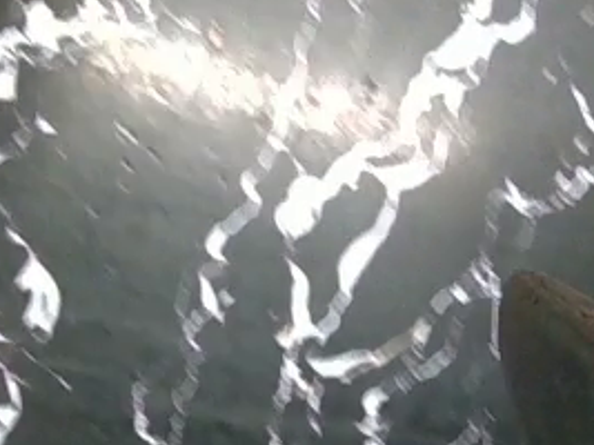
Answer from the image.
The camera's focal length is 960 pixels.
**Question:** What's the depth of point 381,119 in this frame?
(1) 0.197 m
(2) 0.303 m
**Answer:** 2

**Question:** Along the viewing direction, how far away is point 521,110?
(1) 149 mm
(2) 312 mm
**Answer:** 2

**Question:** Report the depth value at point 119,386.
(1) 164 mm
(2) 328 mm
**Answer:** 2

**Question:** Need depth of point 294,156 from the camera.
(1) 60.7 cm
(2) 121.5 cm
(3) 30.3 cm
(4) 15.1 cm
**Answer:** 3

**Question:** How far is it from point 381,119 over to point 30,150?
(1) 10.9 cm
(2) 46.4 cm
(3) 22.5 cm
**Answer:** 1

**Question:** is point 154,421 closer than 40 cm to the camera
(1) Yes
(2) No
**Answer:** 1

